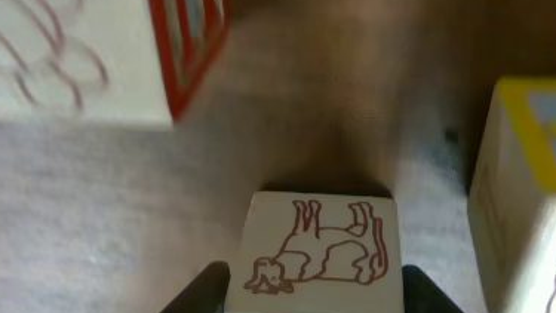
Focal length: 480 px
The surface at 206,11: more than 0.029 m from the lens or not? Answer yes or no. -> yes
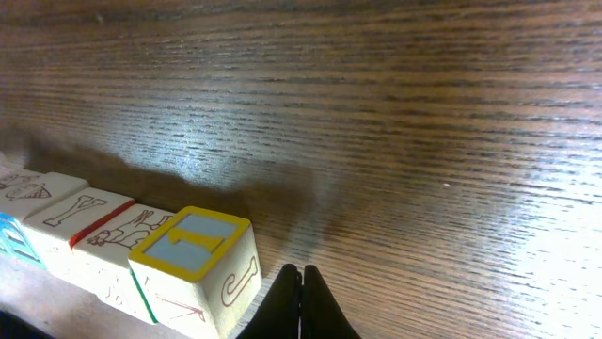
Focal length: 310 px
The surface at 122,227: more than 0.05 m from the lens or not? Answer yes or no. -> yes
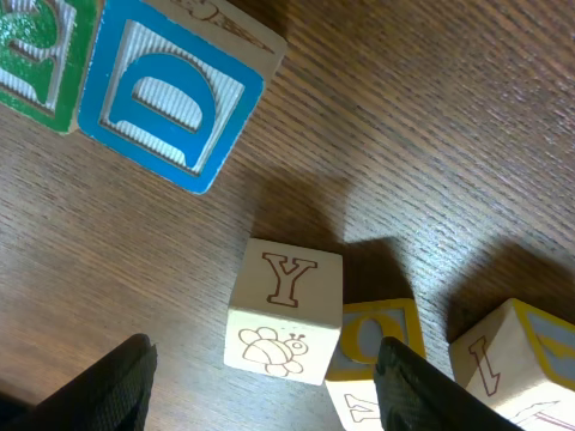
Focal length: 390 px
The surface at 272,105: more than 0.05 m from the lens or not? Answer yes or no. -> yes
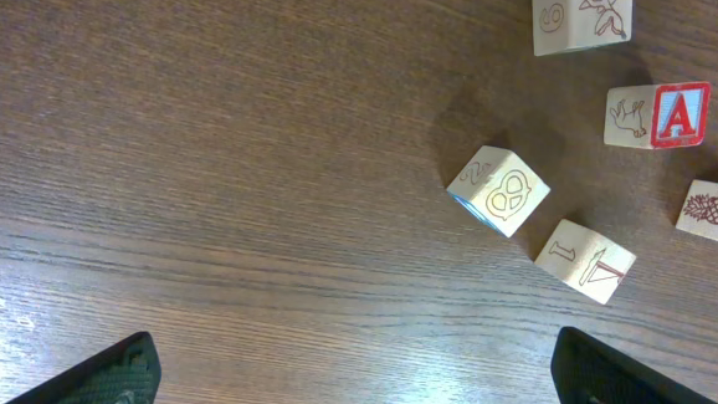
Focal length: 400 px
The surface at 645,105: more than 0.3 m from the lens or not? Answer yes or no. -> no
